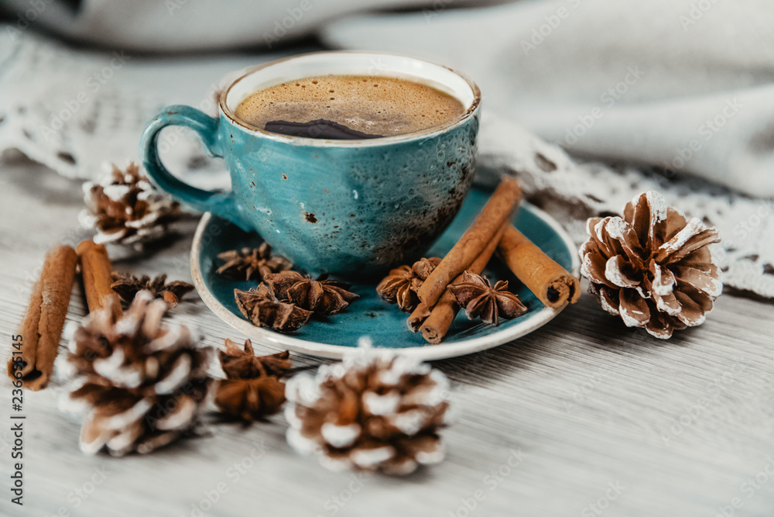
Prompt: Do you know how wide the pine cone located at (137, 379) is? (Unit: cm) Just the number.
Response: 4.7

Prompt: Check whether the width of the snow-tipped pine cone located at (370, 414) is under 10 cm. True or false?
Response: True

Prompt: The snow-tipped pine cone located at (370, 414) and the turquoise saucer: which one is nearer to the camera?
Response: snow-tipped pine cone

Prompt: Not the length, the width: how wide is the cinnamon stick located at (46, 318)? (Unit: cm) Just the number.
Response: 1.4

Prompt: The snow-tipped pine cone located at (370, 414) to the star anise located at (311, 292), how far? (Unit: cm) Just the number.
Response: 7.2

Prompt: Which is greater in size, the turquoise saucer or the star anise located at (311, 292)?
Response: turquoise saucer

